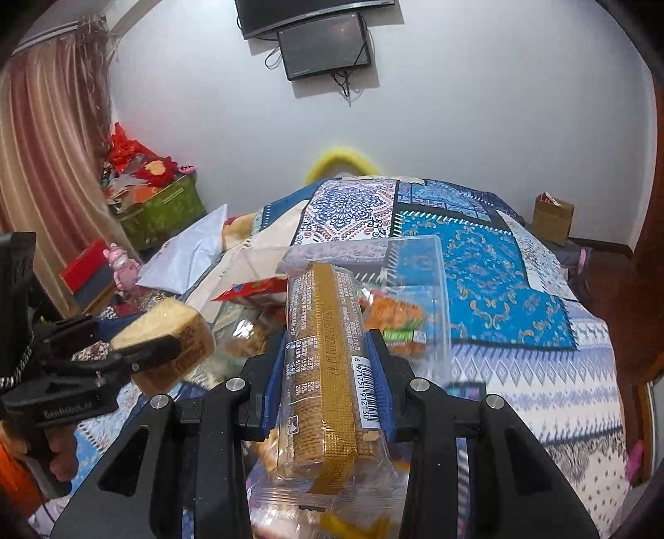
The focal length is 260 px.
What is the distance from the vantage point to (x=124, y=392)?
291 mm

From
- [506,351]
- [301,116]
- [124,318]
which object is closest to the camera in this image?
[124,318]

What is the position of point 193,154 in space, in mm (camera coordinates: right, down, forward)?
(-858, -786, 1381)

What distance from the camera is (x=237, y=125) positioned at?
1.202 m

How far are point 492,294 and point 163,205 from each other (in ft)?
5.232

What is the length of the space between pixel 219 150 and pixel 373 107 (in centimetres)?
92.5

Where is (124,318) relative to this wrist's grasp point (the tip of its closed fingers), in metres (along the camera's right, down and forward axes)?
(-0.169, 0.000, 0.035)

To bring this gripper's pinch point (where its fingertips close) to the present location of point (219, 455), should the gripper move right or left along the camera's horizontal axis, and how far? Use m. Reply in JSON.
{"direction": "left", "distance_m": 0.027}

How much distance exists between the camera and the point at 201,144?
1.316 metres

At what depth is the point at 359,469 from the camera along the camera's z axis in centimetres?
6.9

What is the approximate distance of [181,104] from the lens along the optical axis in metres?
1.147

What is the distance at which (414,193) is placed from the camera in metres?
0.472

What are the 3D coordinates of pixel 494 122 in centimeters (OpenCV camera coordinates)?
(79.0, -71.6, 84.2)

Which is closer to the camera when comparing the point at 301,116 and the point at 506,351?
the point at 506,351

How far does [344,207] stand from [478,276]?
26.4cm

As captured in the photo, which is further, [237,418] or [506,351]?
[506,351]

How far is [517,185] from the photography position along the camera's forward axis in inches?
38.99

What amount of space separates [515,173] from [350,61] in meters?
0.951

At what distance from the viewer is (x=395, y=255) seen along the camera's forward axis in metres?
0.305

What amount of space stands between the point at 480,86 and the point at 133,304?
170.7 centimetres

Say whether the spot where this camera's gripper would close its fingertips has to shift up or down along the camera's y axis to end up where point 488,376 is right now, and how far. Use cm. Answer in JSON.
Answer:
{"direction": "down", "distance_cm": 6.2}

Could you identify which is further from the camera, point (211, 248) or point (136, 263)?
point (136, 263)

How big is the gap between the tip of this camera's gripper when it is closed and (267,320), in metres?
0.158

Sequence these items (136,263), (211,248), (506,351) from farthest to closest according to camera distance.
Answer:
(136,263) → (211,248) → (506,351)

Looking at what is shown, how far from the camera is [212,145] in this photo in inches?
51.74

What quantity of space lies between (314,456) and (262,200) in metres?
1.574

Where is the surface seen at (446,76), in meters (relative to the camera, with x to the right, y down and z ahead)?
(0.539, -0.882, 0.785)
